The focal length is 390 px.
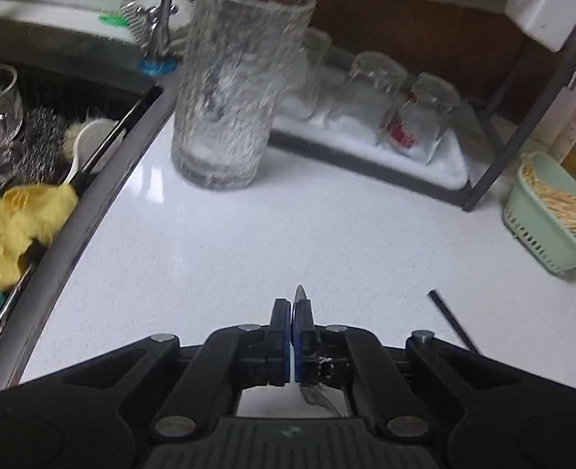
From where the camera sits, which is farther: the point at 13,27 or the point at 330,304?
the point at 13,27

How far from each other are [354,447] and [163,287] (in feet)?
0.685

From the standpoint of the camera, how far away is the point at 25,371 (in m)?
0.181

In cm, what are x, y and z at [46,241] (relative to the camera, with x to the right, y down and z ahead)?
(-16.7, 0.6, 23.9)

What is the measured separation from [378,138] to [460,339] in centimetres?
20.6

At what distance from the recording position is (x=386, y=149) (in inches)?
14.69

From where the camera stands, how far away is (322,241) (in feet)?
1.007

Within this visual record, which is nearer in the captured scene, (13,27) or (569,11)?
(569,11)

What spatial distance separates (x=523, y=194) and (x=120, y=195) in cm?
37.0

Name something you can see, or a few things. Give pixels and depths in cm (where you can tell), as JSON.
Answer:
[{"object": "thin metal utensil", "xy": [300, 294]}, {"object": "tall textured glass", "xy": [236, 85]}, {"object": "white counter", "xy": [240, 229], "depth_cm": 29.1}]

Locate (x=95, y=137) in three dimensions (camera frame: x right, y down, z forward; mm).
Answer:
(-191, -94, 351)

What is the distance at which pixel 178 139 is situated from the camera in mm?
279

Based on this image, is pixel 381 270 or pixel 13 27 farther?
pixel 13 27

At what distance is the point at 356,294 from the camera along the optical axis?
28.4cm

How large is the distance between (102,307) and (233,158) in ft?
0.465

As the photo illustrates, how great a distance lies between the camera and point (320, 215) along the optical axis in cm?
32.3

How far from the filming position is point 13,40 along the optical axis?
0.359 meters

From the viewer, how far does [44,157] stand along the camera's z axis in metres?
0.332
